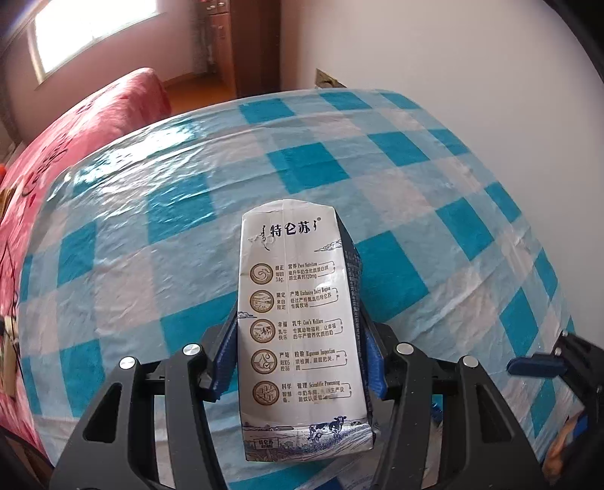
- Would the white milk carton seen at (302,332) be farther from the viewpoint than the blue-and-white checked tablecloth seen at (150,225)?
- Nope
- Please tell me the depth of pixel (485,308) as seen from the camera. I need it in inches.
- The camera is 5.3 inches from pixel (485,308).
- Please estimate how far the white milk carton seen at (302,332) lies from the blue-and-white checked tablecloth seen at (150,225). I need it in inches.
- 5.5 inches
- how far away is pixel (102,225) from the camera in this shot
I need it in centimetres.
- About 14.8 centimetres.
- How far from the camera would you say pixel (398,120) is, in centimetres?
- 25.3 centimetres.
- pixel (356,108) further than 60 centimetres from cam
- Nope
